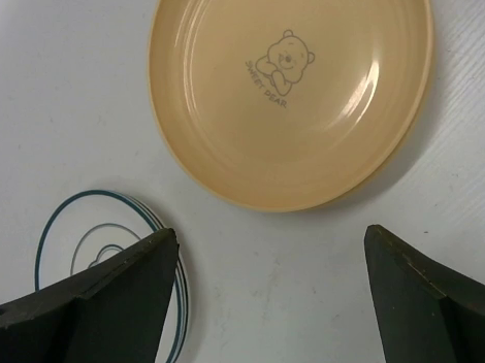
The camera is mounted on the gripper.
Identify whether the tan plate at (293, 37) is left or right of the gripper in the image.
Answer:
Right.
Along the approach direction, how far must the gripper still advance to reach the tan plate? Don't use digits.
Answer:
Seventeen centimetres.
